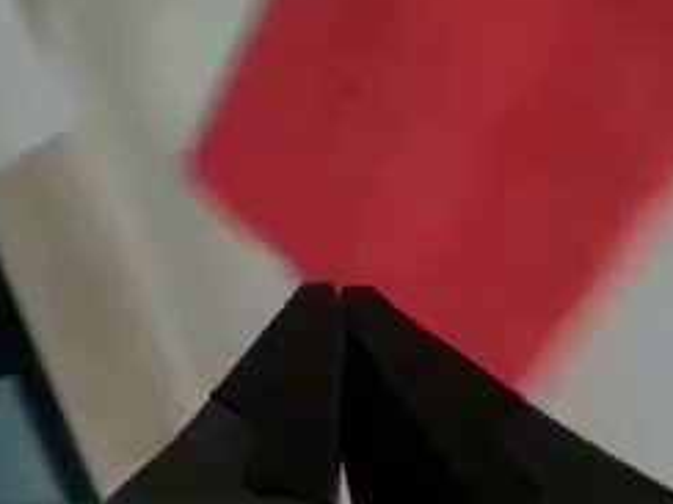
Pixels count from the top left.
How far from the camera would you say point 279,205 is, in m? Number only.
0.22
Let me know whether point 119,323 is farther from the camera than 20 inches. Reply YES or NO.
NO.
